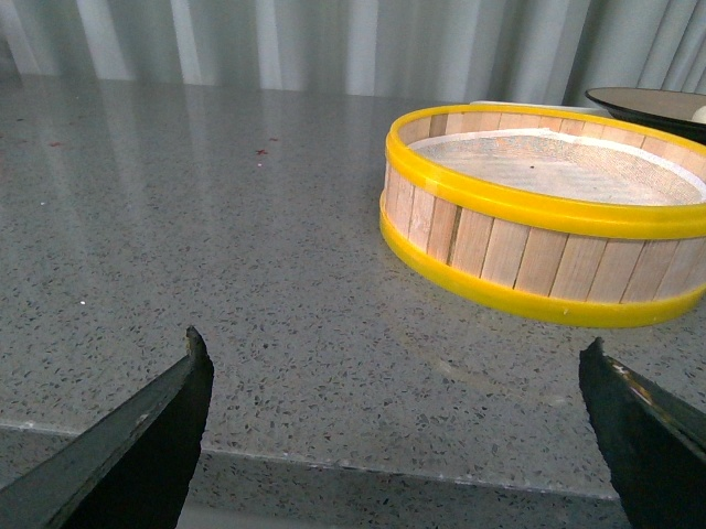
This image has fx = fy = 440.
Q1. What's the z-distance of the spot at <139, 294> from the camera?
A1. 23.9 centimeters

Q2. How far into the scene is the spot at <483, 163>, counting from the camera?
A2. 36.8 centimeters

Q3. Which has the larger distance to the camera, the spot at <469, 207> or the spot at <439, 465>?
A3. The spot at <469, 207>

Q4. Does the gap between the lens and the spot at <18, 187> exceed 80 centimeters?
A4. No

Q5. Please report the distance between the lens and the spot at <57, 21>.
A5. 75.0 centimeters

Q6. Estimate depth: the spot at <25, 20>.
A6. 72.5 centimeters

